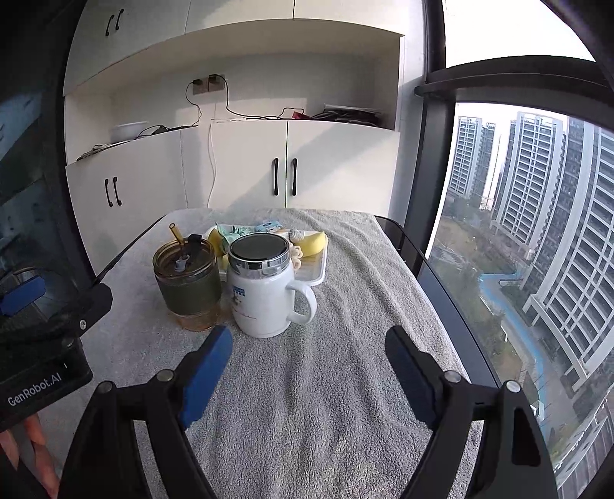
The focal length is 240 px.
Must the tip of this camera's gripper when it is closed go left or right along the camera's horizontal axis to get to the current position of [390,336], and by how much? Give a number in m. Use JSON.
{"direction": "right", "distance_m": 0.040}

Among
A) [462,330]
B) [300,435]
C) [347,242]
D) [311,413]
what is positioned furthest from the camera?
[347,242]

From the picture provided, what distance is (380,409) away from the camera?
21.9 centimetres

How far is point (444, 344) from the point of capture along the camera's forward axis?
29.4 centimetres

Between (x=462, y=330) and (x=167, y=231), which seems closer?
(x=462, y=330)

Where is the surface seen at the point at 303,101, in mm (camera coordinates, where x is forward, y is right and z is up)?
(930, -22, 796)

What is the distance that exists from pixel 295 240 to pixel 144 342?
0.322 m

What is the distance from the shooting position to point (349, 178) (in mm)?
759

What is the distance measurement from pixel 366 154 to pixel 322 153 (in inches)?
5.78

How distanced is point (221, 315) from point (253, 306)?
3.61 inches

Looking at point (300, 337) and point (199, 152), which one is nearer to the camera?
point (300, 337)

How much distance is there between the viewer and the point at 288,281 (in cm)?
27.9

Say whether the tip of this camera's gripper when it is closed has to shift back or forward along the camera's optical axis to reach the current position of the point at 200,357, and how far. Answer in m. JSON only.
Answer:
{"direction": "back", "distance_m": 0.046}

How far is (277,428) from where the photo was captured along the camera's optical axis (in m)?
0.201

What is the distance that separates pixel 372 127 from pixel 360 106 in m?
0.439

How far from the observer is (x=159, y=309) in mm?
328

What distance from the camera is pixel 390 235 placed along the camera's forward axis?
2.020 ft

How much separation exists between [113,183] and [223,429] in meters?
1.032

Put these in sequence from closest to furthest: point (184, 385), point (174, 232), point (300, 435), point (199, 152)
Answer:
1. point (184, 385)
2. point (300, 435)
3. point (174, 232)
4. point (199, 152)

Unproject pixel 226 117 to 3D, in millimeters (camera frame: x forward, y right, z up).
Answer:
(949, -403, 740)

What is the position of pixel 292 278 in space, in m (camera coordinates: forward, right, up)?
(0.290, -0.018, -0.015)

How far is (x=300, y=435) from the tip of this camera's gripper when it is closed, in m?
0.152

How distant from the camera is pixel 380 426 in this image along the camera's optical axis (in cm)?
20.2

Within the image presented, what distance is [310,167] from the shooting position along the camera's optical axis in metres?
0.737

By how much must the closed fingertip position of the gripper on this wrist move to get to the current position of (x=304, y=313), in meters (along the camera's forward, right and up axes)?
(0.217, -0.006, -0.033)

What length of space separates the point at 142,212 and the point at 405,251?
97.6 cm

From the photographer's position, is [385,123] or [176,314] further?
[385,123]
